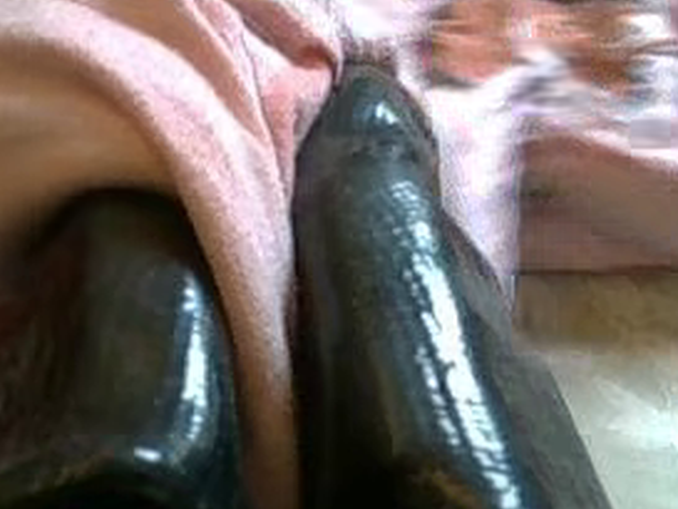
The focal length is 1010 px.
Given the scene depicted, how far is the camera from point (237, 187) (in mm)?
65

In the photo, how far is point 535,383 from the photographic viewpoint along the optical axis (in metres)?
0.06

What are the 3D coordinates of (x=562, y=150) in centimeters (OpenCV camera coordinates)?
(7.5, -3.6, 35.4)

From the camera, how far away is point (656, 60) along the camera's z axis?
42.9cm

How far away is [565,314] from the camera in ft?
1.16

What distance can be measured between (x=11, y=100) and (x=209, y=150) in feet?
0.05

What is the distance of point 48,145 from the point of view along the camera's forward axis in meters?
0.07

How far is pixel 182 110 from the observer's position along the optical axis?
66 mm

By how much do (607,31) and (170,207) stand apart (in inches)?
16.64

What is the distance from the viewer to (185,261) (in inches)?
2.36

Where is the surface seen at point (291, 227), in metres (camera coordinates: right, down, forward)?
(-0.003, -0.002, 0.069)

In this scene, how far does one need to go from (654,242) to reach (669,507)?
0.10 m

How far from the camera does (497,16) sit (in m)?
0.47

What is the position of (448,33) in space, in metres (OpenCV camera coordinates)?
(0.047, -0.098, 0.451)

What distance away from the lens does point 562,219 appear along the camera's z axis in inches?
14.22
